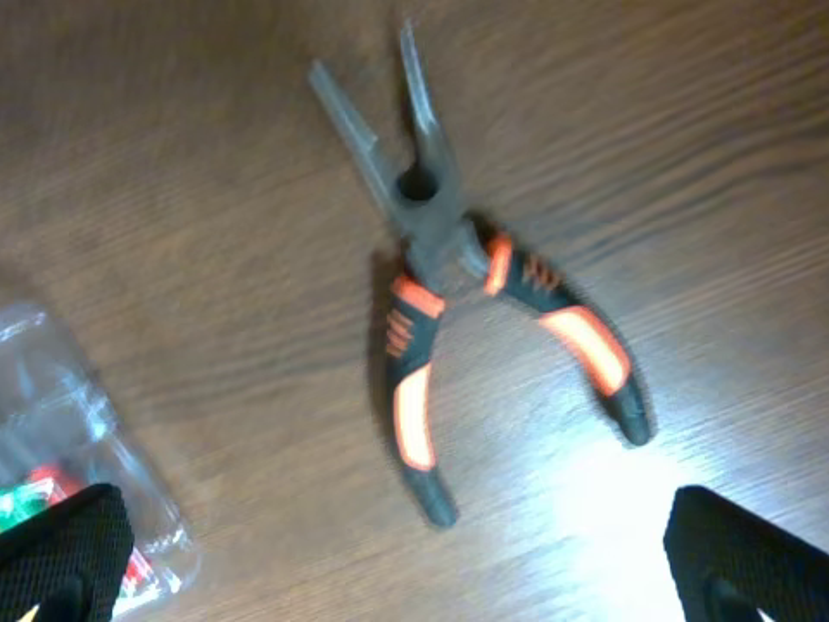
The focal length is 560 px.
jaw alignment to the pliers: 0.01 m right, 0.03 m up
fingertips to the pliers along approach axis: 0.11 m
